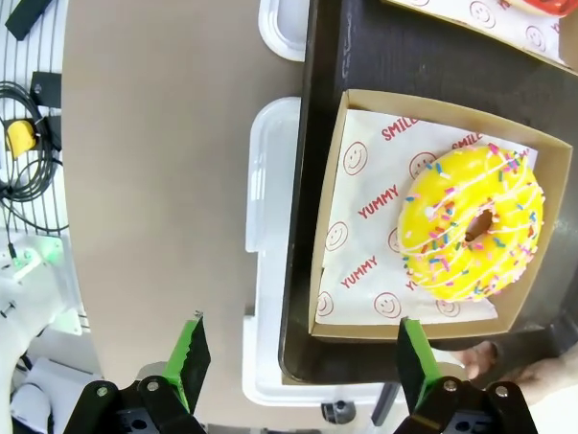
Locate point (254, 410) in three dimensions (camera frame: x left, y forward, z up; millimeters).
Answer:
(61, 550, -343)

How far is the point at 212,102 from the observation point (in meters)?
0.367

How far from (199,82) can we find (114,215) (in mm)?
199

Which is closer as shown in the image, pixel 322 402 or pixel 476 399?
pixel 476 399

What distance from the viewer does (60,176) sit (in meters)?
0.532

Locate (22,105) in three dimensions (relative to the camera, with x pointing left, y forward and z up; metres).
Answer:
(0.475, 0.469, 0.205)

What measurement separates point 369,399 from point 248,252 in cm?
32.9

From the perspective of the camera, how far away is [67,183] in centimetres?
38.9

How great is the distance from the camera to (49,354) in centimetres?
163.3

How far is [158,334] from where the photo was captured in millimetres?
479

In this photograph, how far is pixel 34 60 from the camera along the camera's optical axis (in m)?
0.449

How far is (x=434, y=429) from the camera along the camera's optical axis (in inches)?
2.65

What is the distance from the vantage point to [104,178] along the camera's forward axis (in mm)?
391

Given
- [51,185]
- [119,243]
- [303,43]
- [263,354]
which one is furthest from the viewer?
[51,185]

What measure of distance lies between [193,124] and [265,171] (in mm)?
100

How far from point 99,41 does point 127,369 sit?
1.635 feet

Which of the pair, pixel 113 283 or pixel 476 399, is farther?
pixel 113 283

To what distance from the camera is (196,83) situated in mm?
358

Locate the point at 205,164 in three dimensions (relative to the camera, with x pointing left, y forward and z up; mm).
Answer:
(96, 392, 61)

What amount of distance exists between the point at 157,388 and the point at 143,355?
18.83 inches

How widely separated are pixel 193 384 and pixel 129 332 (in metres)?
0.434

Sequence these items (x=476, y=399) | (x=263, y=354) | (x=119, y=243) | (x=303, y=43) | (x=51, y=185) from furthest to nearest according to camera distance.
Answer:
(x=51, y=185)
(x=263, y=354)
(x=119, y=243)
(x=303, y=43)
(x=476, y=399)

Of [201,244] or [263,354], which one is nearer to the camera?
[201,244]
